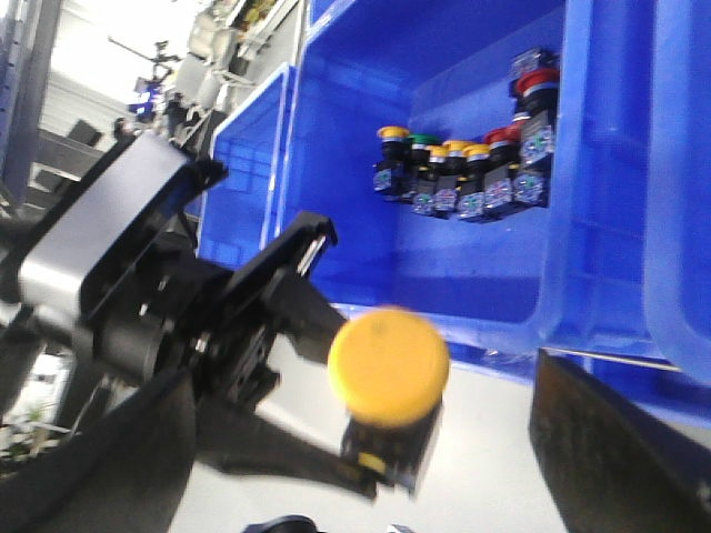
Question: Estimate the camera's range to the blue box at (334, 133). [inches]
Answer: The blue box at (334, 133) lies at roughly 26.5 in from the camera.

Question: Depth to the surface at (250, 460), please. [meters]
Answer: The surface at (250, 460) has a depth from the camera of 0.200 m.

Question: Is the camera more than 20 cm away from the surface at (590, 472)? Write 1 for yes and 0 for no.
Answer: 0

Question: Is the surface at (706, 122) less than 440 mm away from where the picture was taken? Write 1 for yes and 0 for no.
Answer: 1

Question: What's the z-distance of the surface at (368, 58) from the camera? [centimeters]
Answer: From where the picture was taken, the surface at (368, 58) is about 64.6 cm away.

